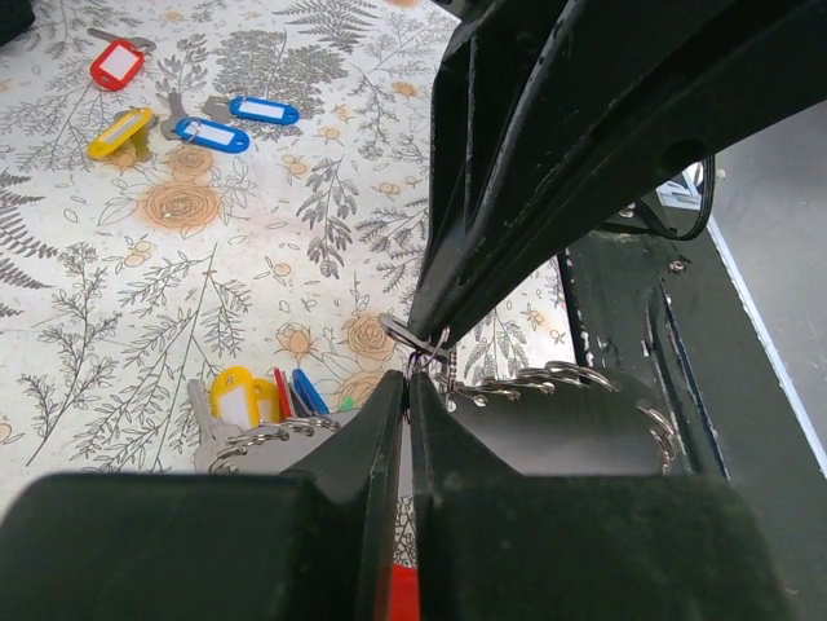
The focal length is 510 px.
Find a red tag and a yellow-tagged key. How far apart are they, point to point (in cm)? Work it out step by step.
Red tag: pixel (119, 64), depth ≈ 34.9 cm
Yellow-tagged key: pixel (133, 122), depth ≈ 31.0 cm
Gap in the image plane ≈ 6.5 cm
Depth gap = 34.9 − 31.0 = 3.9 cm
Total distance = √(gap in the image plane² + depth gap²) = √(6.5² + 3.9²) = 7.6 cm
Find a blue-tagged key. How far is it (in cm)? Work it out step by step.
Location: (202, 132)
Edges: (176, 126), (248, 143)
Size in pixels = √((248 − 176)² + (143 − 126)²) = 74 px
Physical size ≈ 4.7 cm
Depth = focal length × physical size ÷ size in pixels = 510 × 4.7 ÷ 74 = 32.4 cm
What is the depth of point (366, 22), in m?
0.469
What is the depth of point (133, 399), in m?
0.220
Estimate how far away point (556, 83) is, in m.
0.089
